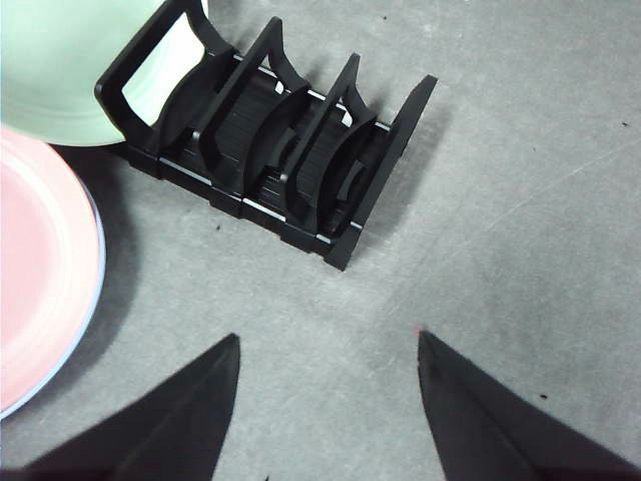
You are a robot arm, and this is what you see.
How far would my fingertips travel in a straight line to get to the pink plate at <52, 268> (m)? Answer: 0.245 m away.
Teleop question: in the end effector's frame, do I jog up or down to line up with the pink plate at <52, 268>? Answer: You'd move down.
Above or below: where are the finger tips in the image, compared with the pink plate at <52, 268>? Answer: The finger tips appear below the pink plate at <52, 268> in the image.
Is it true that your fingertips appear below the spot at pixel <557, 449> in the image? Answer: No.
